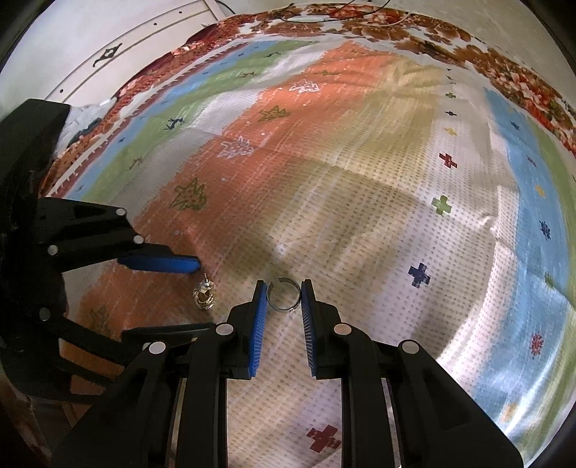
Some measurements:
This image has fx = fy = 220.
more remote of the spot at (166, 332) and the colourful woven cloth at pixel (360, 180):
The colourful woven cloth at pixel (360, 180)
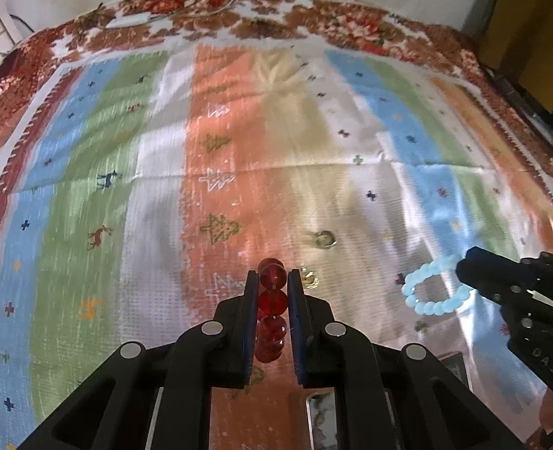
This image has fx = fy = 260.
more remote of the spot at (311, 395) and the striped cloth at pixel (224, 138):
The striped cloth at pixel (224, 138)
